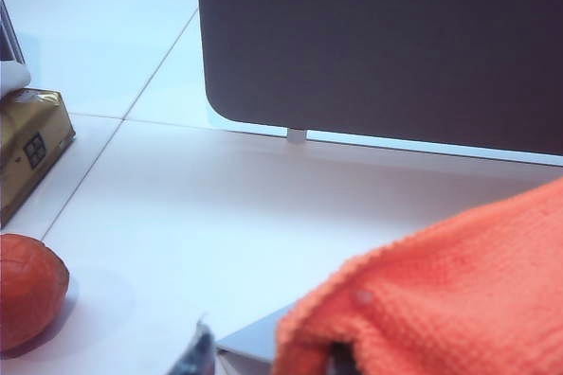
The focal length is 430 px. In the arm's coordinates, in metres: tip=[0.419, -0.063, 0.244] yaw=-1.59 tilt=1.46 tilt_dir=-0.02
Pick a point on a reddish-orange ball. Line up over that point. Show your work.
Reddish-orange ball: pixel (28, 287)
Where the gripper would land: (269, 352)
Gap right in the picture ≈ -0.153 m
Gap up in the picture ≈ 0.118 m
Picture right, in the arm's axes = (cos(yaw), sin(yaw)) = (cos(-1.59), sin(-1.59)) = (-0.019, -1.000)
Picture up, in the arm's axes = (-sin(yaw), cos(yaw)) = (1.000, -0.019)
Move = gap right * picture right + gap up * picture up = -0.153 * (-0.019, -1.000) + 0.118 * (1.000, -0.019) = (0.121, 0.151) m
Target = tip + move = (0.419, -0.063) + (0.121, 0.151) = (0.540, 0.088) m
Distance to move = sqrt(0.121^2 + 0.151^2) = 0.193 m
Already lined up (within 0.02 m)? 0.193 >= 0.02, so no
